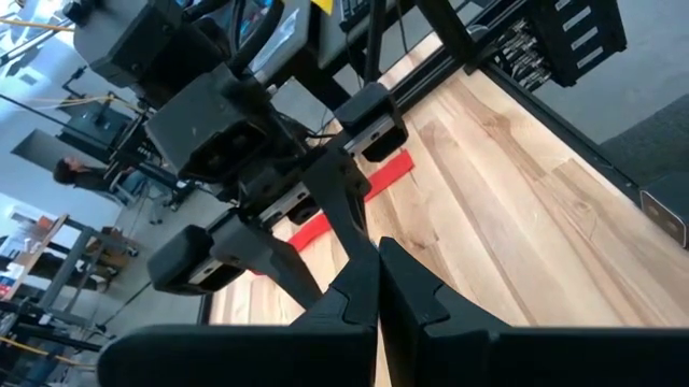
1. is the surface at (x=23, y=266) closer than 2.1 m to the camera
(A) No (B) Yes
A
2. How far does the surface at (x=497, y=40) lie from the point of view of this shot?
(A) 1.283 m (B) 0.594 m
B
3. Which one is closer to the lens, the surface at (x=494, y=123) or the surface at (x=72, y=348), in this image?
(A) the surface at (x=72, y=348) (B) the surface at (x=494, y=123)
B
4. How far into the scene is the surface at (x=654, y=232), counting from the camera?
(A) 0.948 m (B) 0.305 m (C) 0.538 m (D) 1.672 m
B
5. The surface at (x=542, y=32) is how far from the camera?
(A) 1.193 m (B) 0.591 m
B
6. Distance of the surface at (x=542, y=32) relative to the surface at (x=248, y=184)?
(A) 1.272 m (B) 0.612 m
B
7. Depth of the surface at (x=248, y=184) from the viewer?
(A) 0.212 m (B) 0.109 m
A
